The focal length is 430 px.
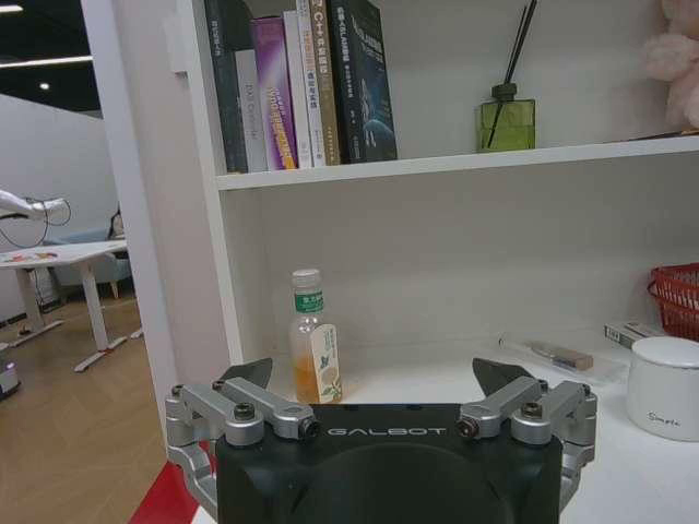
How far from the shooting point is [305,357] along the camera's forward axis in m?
0.616

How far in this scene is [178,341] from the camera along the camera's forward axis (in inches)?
33.67

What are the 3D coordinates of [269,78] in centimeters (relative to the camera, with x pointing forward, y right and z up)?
(58.8, -11.2, 26.1)

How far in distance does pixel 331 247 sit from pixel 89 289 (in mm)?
2458

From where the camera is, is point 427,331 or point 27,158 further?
point 27,158

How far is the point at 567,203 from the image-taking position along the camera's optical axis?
0.793m

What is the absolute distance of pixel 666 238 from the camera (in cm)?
80.7

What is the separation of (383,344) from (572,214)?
1.416 ft

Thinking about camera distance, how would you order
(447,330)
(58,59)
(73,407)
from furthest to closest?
(58,59) → (73,407) → (447,330)

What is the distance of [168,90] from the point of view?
75.8cm

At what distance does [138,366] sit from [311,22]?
2.850m

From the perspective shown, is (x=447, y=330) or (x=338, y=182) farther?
(x=447, y=330)

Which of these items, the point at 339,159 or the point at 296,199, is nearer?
the point at 339,159

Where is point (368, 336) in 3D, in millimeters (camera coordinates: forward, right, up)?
(845, 34, -134)

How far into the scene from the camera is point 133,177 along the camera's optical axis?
0.786 meters

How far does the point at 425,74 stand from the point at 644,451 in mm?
639

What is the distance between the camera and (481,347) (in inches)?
31.55

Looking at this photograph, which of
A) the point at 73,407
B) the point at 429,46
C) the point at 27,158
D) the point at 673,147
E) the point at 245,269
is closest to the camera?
the point at 673,147

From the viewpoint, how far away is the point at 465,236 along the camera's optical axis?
806mm

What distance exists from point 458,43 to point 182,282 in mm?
664

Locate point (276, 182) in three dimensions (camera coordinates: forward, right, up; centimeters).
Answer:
(47.9, -8.3, 9.5)

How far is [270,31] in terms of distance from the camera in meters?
0.575

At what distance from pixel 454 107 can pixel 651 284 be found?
49.4 cm
